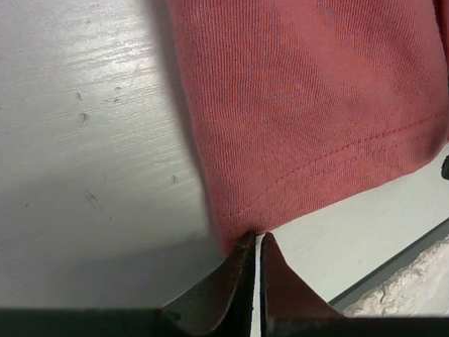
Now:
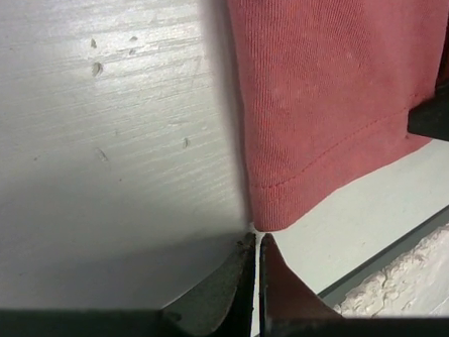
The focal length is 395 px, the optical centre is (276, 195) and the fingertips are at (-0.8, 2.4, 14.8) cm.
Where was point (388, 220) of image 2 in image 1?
[384, 237]
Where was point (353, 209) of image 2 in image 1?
[346, 230]
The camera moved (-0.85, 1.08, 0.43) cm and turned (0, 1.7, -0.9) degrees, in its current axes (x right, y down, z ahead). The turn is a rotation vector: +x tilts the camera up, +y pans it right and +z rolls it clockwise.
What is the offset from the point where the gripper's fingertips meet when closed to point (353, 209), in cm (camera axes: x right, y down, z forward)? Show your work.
Match in image 1: (346, 230)
Lens distortion: small
Corrected for the turn = (346, 230) rotated by (0, -1.7, 0.9) degrees = (333, 231)
Disparity in y = 231 - 209 = 22 px
Pixels from centre = 231 - 195 = 36 px
Depth = (focal length · move down - pixels from centre · move ahead) / disparity = (395 · 1.08 - 36 · 0.43) / 22 = (426.6 - 15.48) / 22 = 411.12 / 22 = 18.7 cm
Right of the camera = (x - centre x) · depth / focal length = (353 - 276) · 18.7 / 395 = 3.6 cm
Down from the camera = (y - centre y) · depth / focal length = (209 - 195) · 18.7 / 395 = 0.7 cm
Offset = (right, down, depth) - fingertips = (3.6, 0.7, 18.7) - (-0.8, 2.4, 14.8) = (4.4, -1.7, 3.9) cm
Would the fingertips close on that exact spot? no
